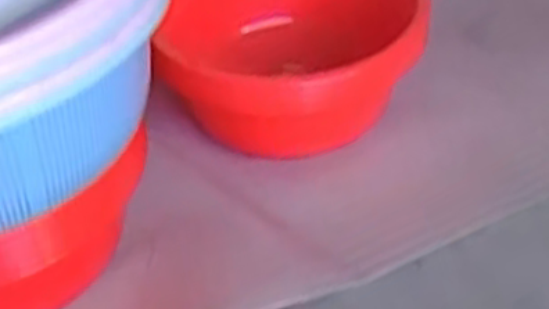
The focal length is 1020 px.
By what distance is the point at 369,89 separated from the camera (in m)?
0.999

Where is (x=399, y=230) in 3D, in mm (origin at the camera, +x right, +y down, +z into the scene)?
(121, 73, 980)

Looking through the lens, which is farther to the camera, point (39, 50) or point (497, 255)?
point (497, 255)

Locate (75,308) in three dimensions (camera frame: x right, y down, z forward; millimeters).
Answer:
(-180, 140, 915)

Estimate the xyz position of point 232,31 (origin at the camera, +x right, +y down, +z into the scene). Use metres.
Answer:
(-0.048, -0.139, 1.153)

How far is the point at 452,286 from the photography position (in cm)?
93.1

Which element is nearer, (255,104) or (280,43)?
(255,104)

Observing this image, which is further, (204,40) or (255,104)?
(204,40)

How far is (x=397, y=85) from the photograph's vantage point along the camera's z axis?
40.16 inches

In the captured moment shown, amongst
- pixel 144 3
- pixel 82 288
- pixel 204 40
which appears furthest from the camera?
pixel 204 40

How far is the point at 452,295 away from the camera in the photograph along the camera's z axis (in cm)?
92.0

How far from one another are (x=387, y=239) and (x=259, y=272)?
13.5cm

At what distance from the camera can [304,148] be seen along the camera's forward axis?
1013mm

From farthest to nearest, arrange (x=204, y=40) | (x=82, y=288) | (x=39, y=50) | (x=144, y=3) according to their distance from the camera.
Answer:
(x=204, y=40) > (x=82, y=288) > (x=144, y=3) > (x=39, y=50)

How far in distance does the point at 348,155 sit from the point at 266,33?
21.3 cm

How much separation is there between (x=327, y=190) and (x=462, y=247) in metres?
0.139

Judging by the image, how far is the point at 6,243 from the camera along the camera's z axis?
2.533 ft

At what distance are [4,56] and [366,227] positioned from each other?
0.445 m

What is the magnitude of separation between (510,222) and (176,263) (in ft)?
1.059

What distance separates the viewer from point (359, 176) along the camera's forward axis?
1.005 m

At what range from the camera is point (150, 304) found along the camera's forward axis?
917 millimetres

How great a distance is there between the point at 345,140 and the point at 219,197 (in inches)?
6.26

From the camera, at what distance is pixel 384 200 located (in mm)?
995
